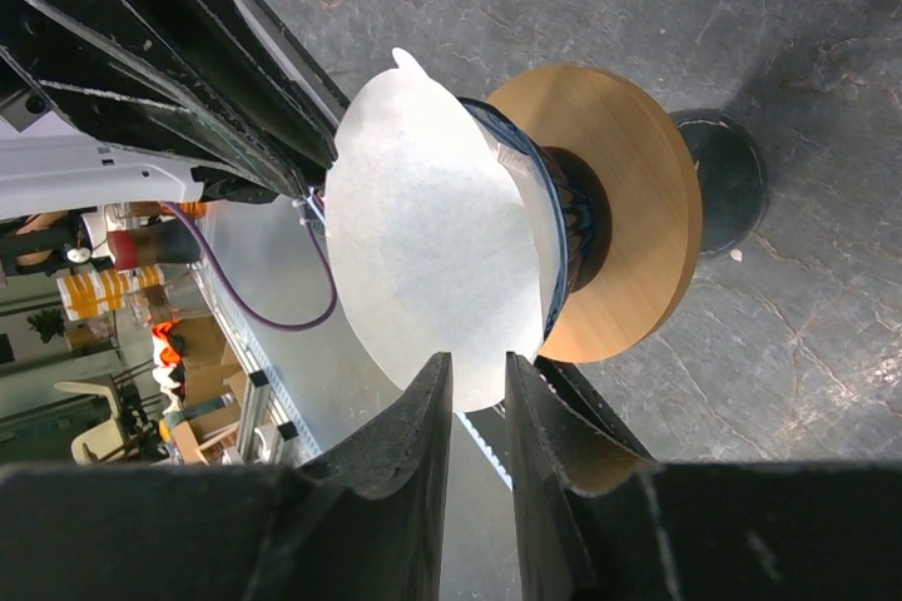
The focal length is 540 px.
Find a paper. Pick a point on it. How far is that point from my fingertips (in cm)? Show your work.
Where the fingertips would meet: at (477, 365), depth: about 14.9 cm
Paper: at (434, 256), depth: about 20.8 cm
Ahead = object depth - fingertip depth = 20.8 - 14.9 = 5.9 cm
Right of the fingertips: about -1.8 cm
Down from the fingertips: about -3.5 cm
Straight-line distance = sqrt(ahead^2 + right^2 + down^2) = sqrt(5.9^2 + (-1.8)^2 + (-3.5)^2) = 7.1 cm
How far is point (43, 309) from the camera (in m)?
5.399
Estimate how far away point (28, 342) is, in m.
5.275
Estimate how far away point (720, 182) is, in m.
0.307
